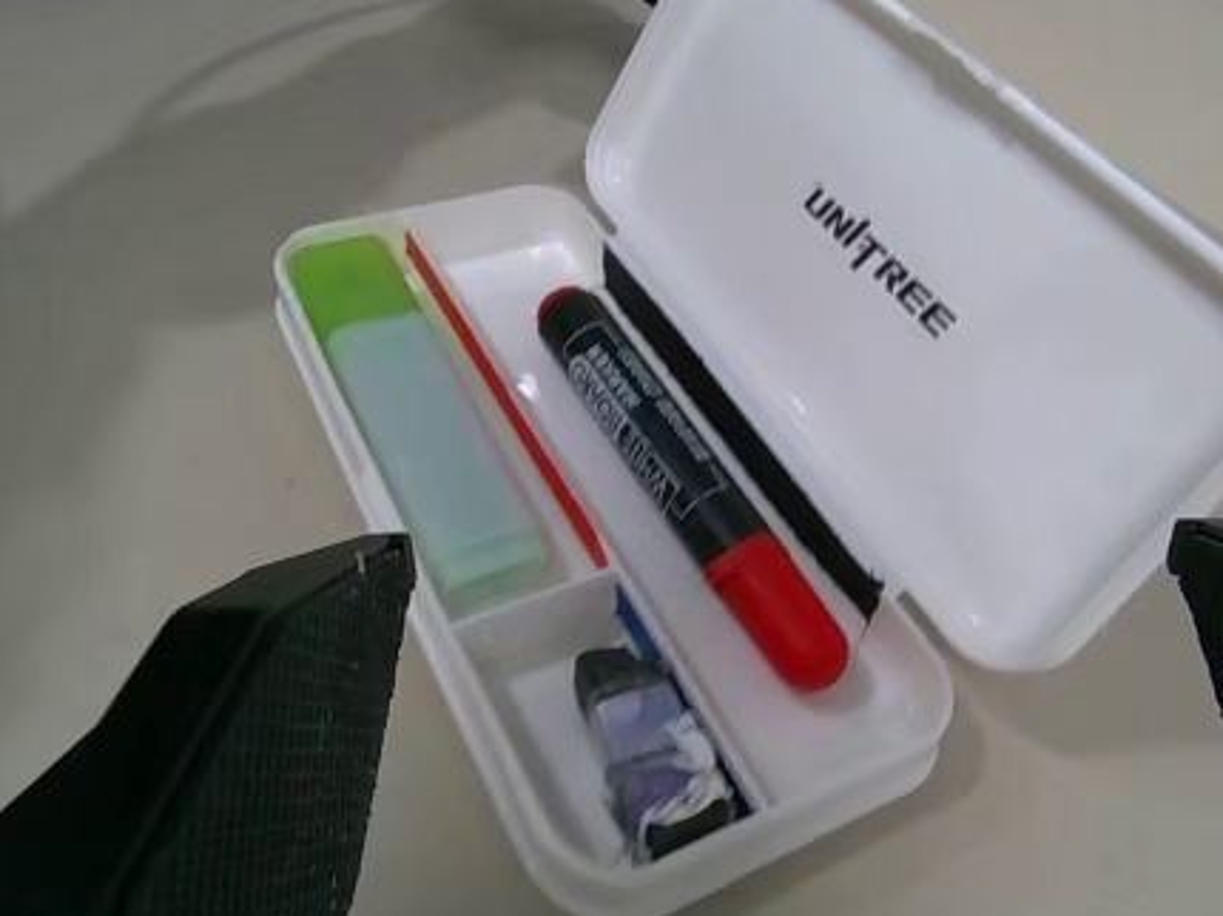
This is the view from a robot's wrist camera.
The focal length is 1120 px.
Q1. the red marker near (752, 570) broader than 0.7 centimetres
A1. Yep

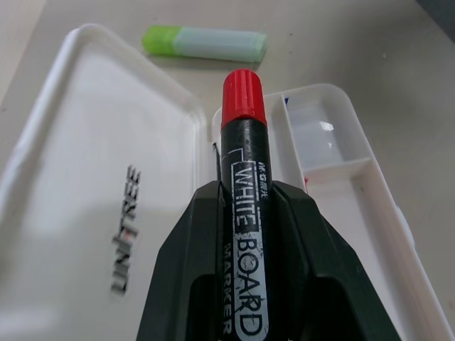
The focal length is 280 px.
Q2. the pale green highlighter broader than 6.2 centimetres
A2. Nope

